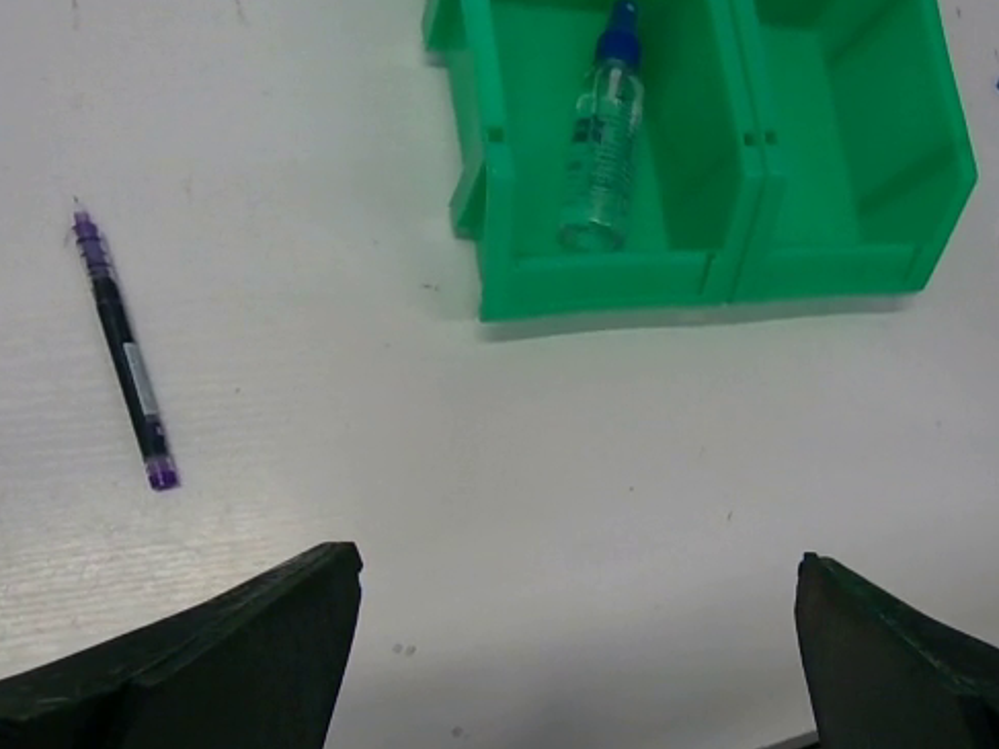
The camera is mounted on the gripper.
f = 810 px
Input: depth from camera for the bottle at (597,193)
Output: approximately 37.2 cm
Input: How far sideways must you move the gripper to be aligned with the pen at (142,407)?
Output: 17.4 cm left
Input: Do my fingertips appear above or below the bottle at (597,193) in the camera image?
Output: below
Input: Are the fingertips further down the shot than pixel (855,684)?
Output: no
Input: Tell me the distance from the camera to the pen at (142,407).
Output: approximately 30.9 cm
